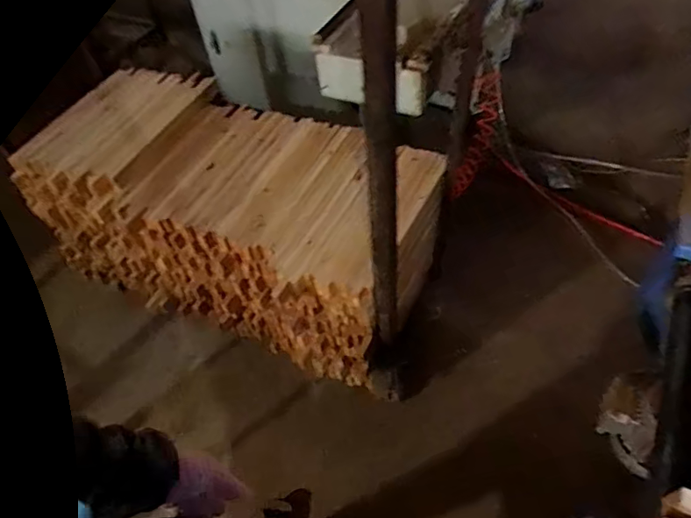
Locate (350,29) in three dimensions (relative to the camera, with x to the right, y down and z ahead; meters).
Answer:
(0.015, -0.715, 1.578)

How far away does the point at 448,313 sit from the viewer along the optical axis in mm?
1772

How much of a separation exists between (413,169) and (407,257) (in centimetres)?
22.8

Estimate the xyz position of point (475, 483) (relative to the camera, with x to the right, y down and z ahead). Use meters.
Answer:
(0.358, 0.618, 1.378)

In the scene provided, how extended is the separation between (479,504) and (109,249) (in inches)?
50.93

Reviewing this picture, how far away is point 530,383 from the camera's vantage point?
5.024ft

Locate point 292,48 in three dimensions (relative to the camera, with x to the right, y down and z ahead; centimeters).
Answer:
(-19.6, -77.8, 187.5)

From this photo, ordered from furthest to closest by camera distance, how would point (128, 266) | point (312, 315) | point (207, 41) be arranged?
point (207, 41)
point (128, 266)
point (312, 315)

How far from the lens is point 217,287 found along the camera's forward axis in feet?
4.59

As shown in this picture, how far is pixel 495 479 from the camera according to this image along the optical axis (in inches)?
53.85

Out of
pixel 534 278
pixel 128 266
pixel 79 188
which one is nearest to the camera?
pixel 79 188

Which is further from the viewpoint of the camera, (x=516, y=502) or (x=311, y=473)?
(x=311, y=473)

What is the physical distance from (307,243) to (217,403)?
0.73 meters

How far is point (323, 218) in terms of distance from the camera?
1.29 m

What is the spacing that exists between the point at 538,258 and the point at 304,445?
3.355 ft

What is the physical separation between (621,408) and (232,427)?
111.1 centimetres

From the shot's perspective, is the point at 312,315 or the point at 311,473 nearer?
the point at 312,315

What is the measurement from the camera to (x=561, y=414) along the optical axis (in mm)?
1441

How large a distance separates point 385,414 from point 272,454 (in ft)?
1.19

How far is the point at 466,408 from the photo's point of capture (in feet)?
4.87

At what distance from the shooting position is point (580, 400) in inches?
56.62

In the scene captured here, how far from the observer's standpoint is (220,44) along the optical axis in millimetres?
2228

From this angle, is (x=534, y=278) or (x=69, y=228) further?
(x=534, y=278)
